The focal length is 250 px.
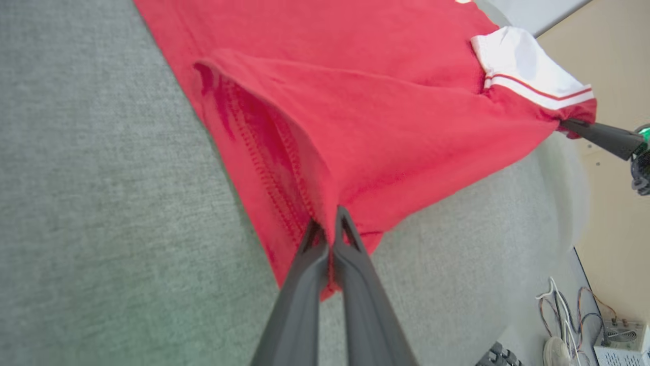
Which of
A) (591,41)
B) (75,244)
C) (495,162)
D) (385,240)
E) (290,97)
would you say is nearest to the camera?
(75,244)

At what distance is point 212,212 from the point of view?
0.314ft

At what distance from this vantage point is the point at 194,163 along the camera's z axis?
9.9 cm

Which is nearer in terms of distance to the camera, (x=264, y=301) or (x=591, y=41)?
(x=264, y=301)

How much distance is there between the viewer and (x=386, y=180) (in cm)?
14.0

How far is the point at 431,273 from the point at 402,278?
0.084 ft

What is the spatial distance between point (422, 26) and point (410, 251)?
194 mm

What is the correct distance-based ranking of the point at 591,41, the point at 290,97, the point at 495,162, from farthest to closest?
the point at 591,41 > the point at 495,162 > the point at 290,97

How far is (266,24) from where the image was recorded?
0.138m

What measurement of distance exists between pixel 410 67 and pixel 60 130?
20.2 centimetres

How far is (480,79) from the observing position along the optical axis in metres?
0.243

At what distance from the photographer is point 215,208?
0.317ft

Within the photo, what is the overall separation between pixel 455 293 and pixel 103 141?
8.01 inches

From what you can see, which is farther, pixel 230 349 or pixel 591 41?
pixel 591 41

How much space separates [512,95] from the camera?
236mm

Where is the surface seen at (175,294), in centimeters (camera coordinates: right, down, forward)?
(-5.0, 4.0, 8.3)

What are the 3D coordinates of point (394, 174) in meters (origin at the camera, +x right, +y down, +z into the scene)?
(0.041, 0.000, 0.143)

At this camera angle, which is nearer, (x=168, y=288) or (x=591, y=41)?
(x=168, y=288)

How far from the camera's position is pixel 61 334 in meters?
0.066

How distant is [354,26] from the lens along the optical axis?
17.2cm

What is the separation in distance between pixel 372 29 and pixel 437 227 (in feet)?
0.491

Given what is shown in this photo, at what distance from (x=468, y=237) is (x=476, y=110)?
10.2cm

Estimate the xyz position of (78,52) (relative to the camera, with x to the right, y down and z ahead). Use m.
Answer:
(-0.098, -0.049, 0.094)
